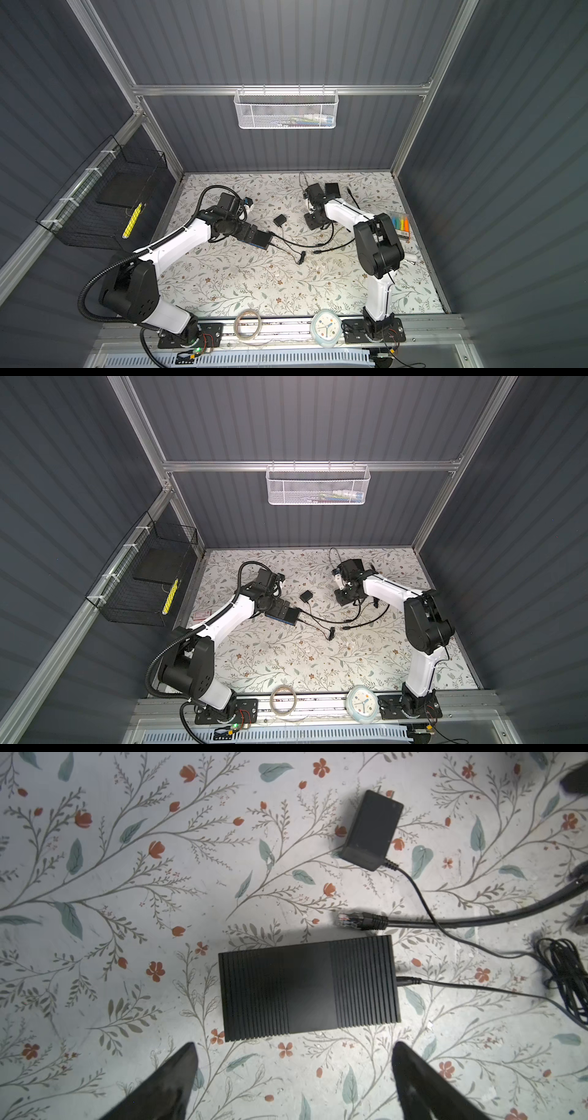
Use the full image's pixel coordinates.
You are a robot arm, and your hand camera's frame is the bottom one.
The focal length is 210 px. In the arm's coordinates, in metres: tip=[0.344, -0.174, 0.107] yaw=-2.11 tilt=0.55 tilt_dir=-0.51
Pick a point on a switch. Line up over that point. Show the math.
Switch: pixel (308, 987)
Going straight down, the gripper lands at: (294, 1011)
Gap right in the picture ≈ 0.012 m
Gap up in the picture ≈ 0.017 m
Picture right, in the arm's axes = (cos(yaw), sin(yaw)) = (cos(-2.11), sin(-2.11)) = (-0.513, -0.858)
Picture up, in the arm's axes = (-sin(yaw), cos(yaw)) = (0.858, -0.513)
Move = gap right × picture right + gap up × picture up = 0.012 × (-0.513, -0.858) + 0.017 × (0.858, -0.513) = (0.008, -0.019) m
Target = tip + move = (0.344, -0.174) + (0.008, -0.019) = (0.352, -0.193) m
Distance to move = √(0.008² + (-0.019)²) = 0.021 m
Lined up before the move (within 0.02 m)? 0.021 ≥ 0.02, so no
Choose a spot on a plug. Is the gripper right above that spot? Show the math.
Plug: pixel (348, 919)
Going straight down, the gripper lands at: (294, 1011)
Gap right in the picture ≈ 0.048 m
Gap up in the picture ≈ 0.070 m
Picture right, in the arm's axes = (cos(yaw), sin(yaw)) = (cos(-2.11), sin(-2.11)) = (-0.513, -0.858)
Picture up, in the arm's axes = (-sin(yaw), cos(yaw)) = (0.858, -0.513)
Move = gap right × picture right + gap up × picture up = 0.048 × (-0.513, -0.858) + 0.070 × (0.858, -0.513) = (0.035, -0.077) m
Target = tip + move = (0.344, -0.174) + (0.035, -0.077) = (0.379, -0.251) m
Distance to move = √(0.035² + (-0.077)²) = 0.085 m
Lined up (within 0.02 m)? 0.085 ≥ 0.02, so no
